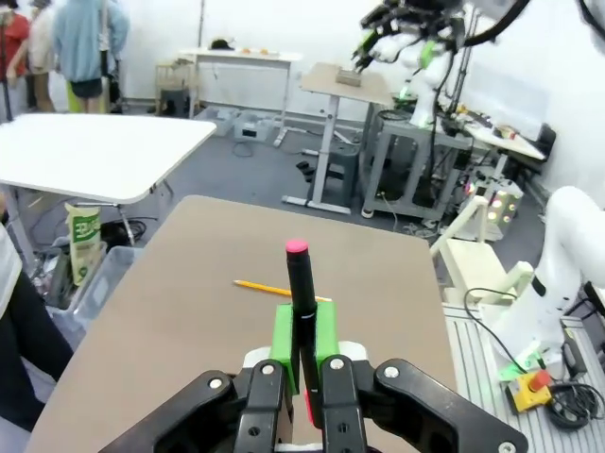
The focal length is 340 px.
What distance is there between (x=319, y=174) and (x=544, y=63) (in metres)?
3.218

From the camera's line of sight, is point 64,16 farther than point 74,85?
No

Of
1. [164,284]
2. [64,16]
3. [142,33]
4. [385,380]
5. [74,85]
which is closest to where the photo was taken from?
[385,380]

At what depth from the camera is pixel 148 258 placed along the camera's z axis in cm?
61.7

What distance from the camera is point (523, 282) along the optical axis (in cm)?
85.2

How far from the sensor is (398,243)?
76.9 cm

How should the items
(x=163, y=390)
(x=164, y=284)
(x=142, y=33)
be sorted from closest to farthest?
1. (x=163, y=390)
2. (x=164, y=284)
3. (x=142, y=33)

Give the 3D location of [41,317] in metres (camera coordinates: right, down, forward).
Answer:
(-0.723, 0.233, 0.726)

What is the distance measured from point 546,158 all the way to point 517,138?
3.072 ft

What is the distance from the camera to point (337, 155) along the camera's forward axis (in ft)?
8.081

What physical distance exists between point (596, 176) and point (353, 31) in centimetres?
297.8

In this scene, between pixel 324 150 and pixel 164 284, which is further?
pixel 324 150

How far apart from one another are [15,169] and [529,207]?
424.7 centimetres

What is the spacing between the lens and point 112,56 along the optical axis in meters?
1.960

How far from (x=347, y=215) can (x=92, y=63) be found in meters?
2.242

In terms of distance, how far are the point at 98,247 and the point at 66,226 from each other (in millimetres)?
760

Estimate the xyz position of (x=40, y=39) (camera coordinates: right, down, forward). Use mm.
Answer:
(-2401, -1764, 2065)

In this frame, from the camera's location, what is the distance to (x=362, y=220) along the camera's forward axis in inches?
98.39

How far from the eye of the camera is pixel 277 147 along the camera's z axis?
3416 millimetres

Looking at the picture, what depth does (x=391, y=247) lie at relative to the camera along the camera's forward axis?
75.3 cm

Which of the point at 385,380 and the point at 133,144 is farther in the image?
the point at 133,144

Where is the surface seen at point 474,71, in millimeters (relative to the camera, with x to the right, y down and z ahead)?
(1214, -1160, 2063)

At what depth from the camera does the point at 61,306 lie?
1371 mm
